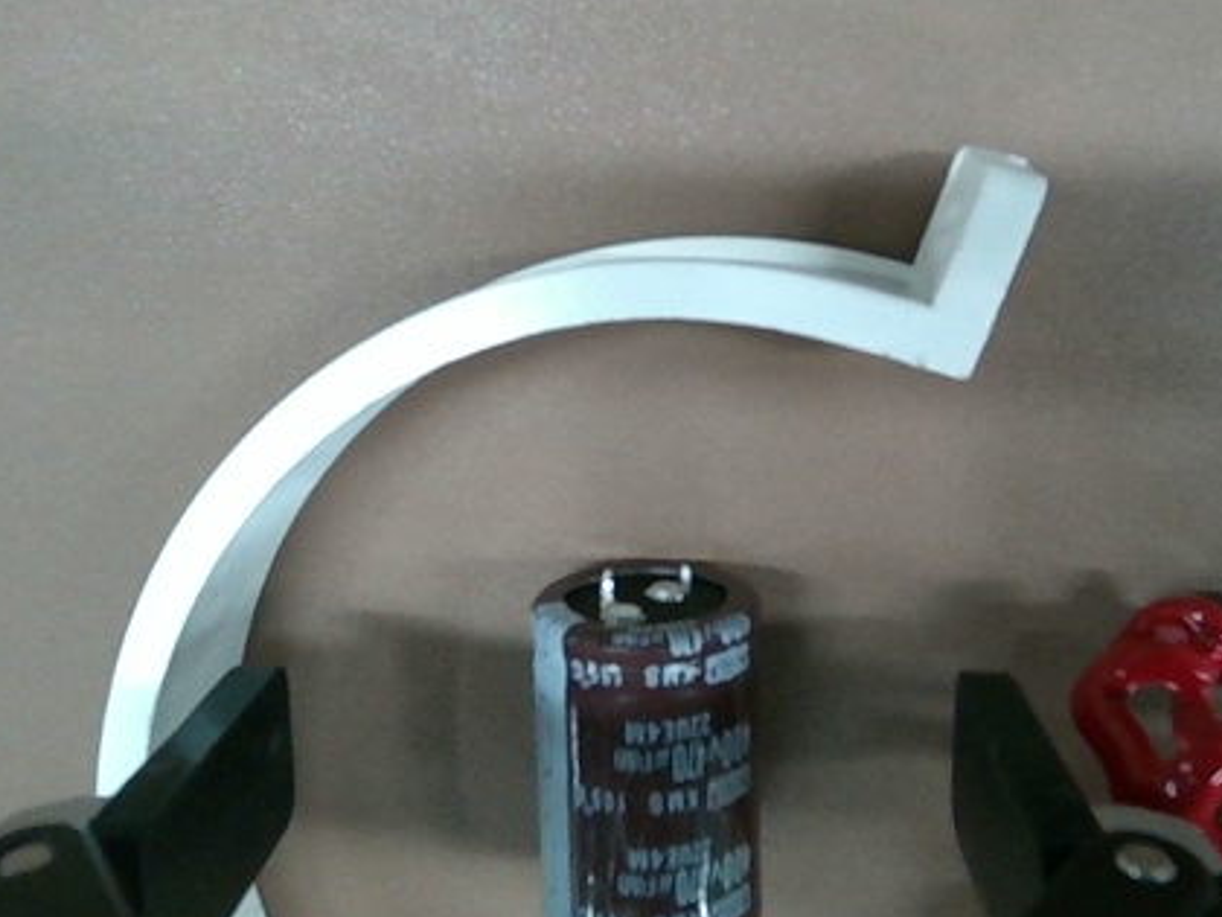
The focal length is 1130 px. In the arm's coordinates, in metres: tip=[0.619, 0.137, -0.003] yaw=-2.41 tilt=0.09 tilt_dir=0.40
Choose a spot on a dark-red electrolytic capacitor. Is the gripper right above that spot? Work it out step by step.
Dark-red electrolytic capacitor: pixel (647, 761)
Going straight down, the gripper lands at: (622, 733)
Error right in the picture ≈ 0.007 m
Error up in the picture ≈ 0.008 m (measured parallel to the ground, though from here the point appears below the landing spot)
Picture right, in the arm's axes = (cos(yaw), sin(yaw)) = (cos(-2.41), sin(-2.41)) = (-0.744, -0.668)
Picture up, in the arm's axes = (-sin(yaw), cos(yaw)) = (0.668, -0.744)
Move = error right · picture right + error up · picture up = 0.007 · (-0.744, -0.668) + 0.008 · (0.668, -0.744) = (0.000, -0.011) m
New position = tip + move = (0.619, 0.137) + (0.000, -0.011) = (0.619, 0.126) m
Length of the move = √(0.000² + (-0.011)²) = 0.011 m
Lined up (within 0.02 m)? 0.011 < 0.02, so yes
